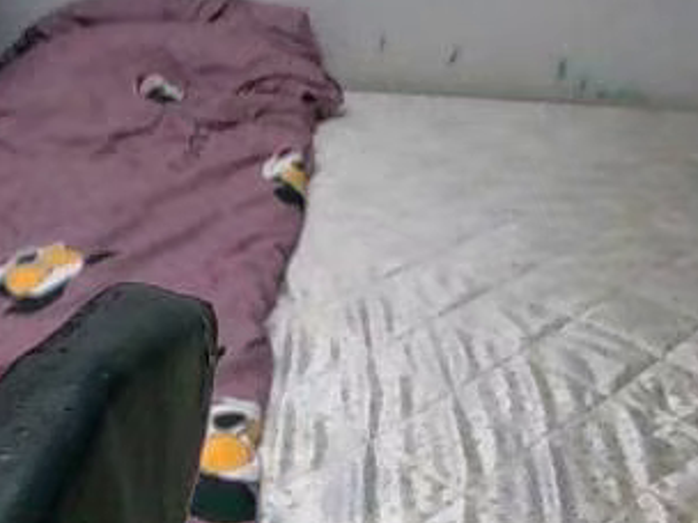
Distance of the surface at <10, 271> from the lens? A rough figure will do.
89 cm.
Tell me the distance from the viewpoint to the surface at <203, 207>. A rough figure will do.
101 cm.
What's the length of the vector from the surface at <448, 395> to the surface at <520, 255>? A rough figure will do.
28 cm.
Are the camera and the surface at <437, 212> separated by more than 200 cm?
No.
